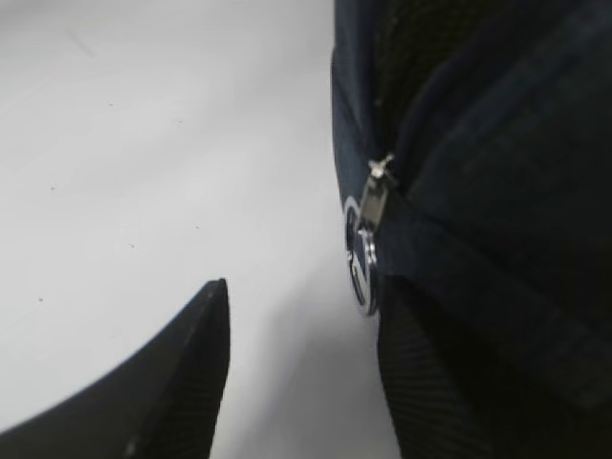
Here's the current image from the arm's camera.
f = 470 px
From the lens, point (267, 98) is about 0.250 m away.
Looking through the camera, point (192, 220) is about 0.213 m away.
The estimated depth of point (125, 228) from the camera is 0.213 m.
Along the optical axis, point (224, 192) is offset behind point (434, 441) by 0.141 m.
